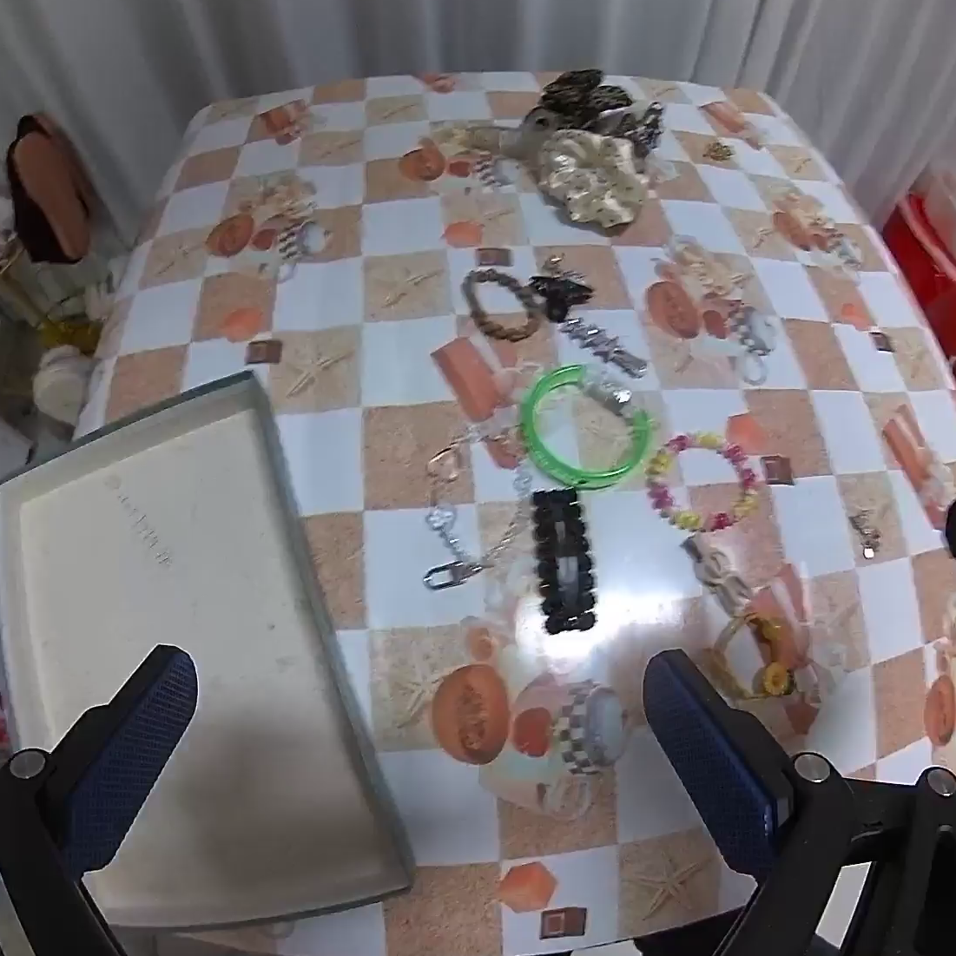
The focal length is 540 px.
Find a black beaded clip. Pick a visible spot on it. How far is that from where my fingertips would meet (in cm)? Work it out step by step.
Where the fingertips would meet: pixel (415, 636), depth ≈ 13.1 cm
Black beaded clip: pixel (557, 520), depth ≈ 29.3 cm
Ahead = object depth - fingertip depth = 29.3 - 13.1 = 16.2 cm
Right of the fingertips ≈ 7.9 cm
Down from the fingertips ≈ -2.1 cm
Distance = √(ahead² + right² + down²) = √(16.2² + 7.9² + (-2.1)²) = 18.1 cm
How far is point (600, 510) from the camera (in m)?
0.296
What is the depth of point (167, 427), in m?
0.312
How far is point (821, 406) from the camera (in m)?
0.307
